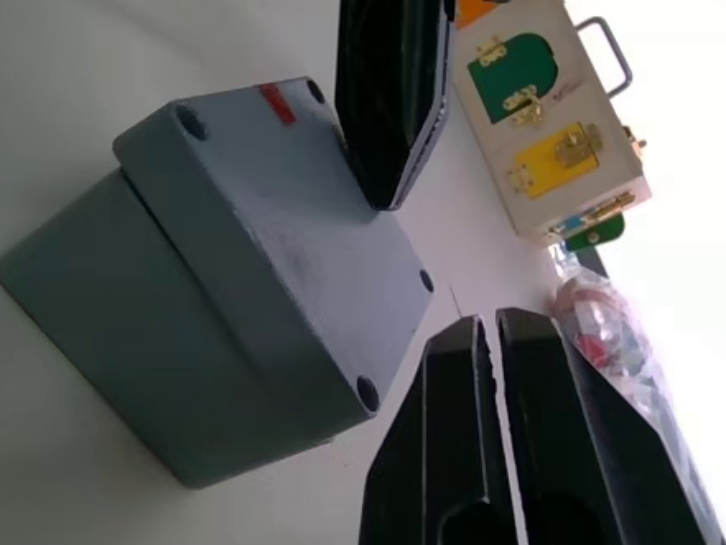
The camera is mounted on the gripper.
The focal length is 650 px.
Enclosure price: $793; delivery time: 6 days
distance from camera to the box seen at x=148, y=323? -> roughly 12.1 cm
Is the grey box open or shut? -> Shut
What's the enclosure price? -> $793
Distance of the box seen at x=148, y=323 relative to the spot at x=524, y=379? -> roughly 7.5 cm
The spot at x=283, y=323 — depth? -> roughly 11.5 cm
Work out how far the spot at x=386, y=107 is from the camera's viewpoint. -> roughly 16.4 cm
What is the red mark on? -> The red mark is on the top of the grey box.
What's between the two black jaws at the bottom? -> Nothing is between them, just a narrow empty gap.
